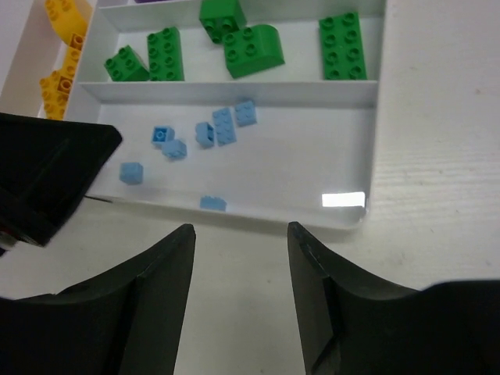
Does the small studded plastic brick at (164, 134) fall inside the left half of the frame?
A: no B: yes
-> B: yes
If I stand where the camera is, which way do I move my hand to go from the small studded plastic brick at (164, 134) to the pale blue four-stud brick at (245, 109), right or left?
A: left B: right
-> B: right
